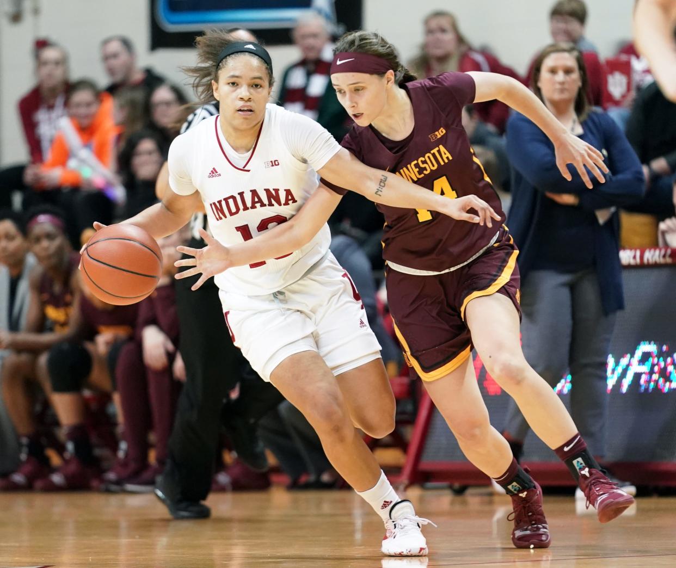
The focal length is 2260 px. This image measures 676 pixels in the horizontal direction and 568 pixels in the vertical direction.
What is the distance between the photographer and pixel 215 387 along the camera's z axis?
1109 centimetres

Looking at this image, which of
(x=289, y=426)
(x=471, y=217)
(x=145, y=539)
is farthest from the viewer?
(x=289, y=426)

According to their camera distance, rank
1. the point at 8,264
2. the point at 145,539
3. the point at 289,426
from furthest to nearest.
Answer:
the point at 8,264 > the point at 289,426 > the point at 145,539

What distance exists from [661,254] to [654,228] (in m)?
1.55

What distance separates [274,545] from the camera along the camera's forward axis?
29.9 ft

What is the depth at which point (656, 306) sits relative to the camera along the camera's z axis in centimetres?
1232

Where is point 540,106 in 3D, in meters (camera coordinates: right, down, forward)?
(0.80, -0.70, 8.89)

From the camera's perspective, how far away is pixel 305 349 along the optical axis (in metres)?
8.70

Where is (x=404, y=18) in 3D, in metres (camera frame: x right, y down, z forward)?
(0.61, -2.42, 20.55)

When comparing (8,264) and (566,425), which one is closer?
(566,425)

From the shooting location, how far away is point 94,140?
65.0ft

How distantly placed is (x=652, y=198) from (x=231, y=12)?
9.02 meters

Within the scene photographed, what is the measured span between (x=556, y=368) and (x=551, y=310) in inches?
12.0

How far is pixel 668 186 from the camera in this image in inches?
522

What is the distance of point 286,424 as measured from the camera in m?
14.6

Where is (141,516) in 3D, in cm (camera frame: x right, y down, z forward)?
(-105, 124, 1209)

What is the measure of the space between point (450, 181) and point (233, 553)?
5.42 feet

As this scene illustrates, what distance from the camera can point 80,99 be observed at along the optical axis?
64.0 ft

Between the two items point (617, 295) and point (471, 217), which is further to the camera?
point (617, 295)

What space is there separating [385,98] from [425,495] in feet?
18.2

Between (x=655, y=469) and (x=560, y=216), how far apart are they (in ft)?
4.76

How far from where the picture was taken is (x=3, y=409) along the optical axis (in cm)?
1672
